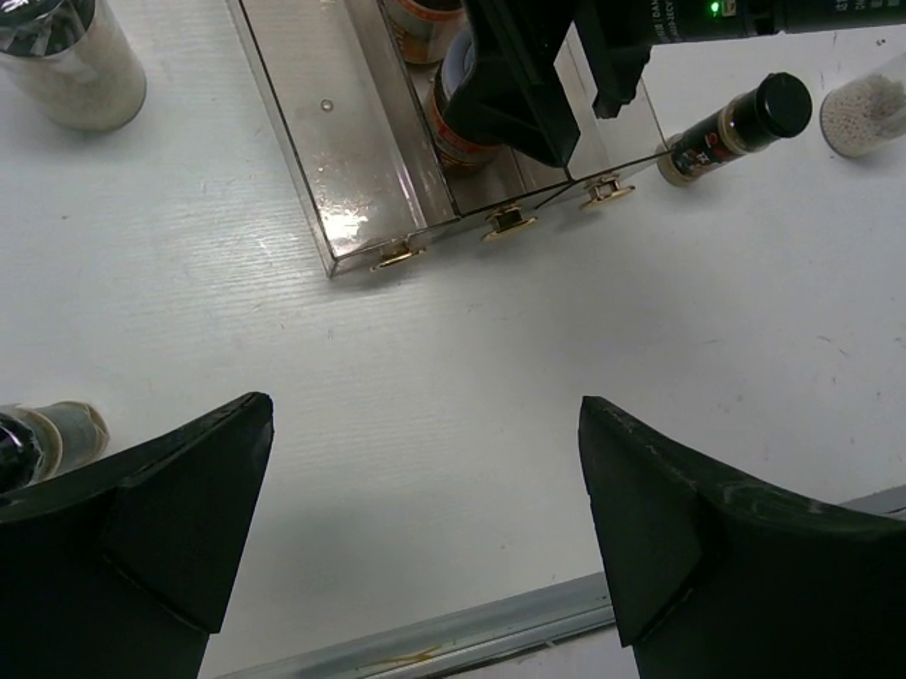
(1) Moving forward 50 cm along where it's aimed, does the hand stay short of the white jar located at x=67, y=55? Yes or no?
Solution: No
(2) how far is the slim dark bottle located at x=769, y=113 in front of gripper along the direction its pointing
Solution: Approx. 24.7 cm
(3) Does the end effector need a leftward or rightward shift to align with the slim dark bottle located at x=769, y=113?
Solution: Right
(4) On which side, left or right, of the fingers is the white jar located at x=67, y=55?
Solution: Left
